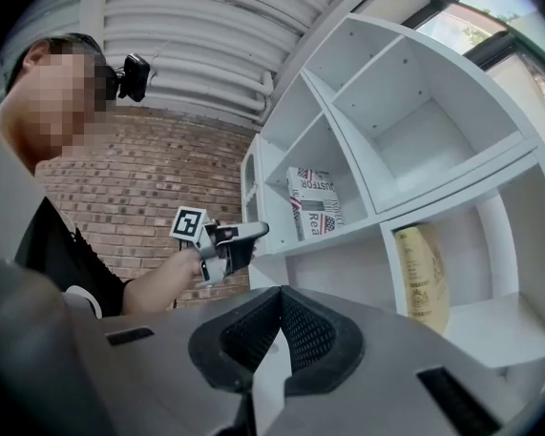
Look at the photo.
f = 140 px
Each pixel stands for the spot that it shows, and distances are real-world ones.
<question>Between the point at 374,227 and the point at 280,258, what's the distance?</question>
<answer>Approximately 67.0 cm.</answer>
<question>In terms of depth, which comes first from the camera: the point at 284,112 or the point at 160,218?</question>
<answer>The point at 284,112.</answer>
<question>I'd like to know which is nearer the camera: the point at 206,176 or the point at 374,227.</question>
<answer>The point at 374,227.</answer>
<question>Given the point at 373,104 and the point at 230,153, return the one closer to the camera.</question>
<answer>The point at 373,104.</answer>
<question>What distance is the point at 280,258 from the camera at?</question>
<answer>Approximately 86.0 cm.</answer>
